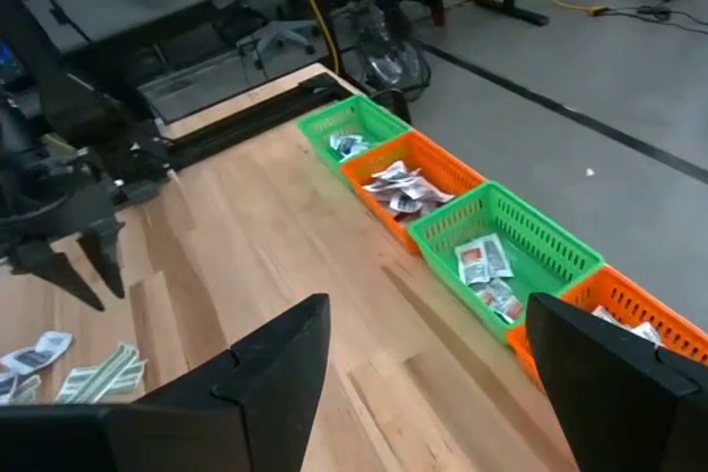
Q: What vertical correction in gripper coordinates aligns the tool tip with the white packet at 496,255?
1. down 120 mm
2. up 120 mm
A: 1
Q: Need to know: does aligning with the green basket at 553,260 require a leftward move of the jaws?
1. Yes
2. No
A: 2
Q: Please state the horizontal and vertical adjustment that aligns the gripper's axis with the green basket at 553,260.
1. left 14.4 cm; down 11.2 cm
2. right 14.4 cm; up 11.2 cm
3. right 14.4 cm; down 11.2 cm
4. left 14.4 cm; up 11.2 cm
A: 3
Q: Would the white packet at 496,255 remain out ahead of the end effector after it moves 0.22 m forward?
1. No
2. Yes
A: 2
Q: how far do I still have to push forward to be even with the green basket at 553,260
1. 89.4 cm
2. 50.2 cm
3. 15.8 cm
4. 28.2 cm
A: 4
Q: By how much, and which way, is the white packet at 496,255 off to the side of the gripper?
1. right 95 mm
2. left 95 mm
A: 1
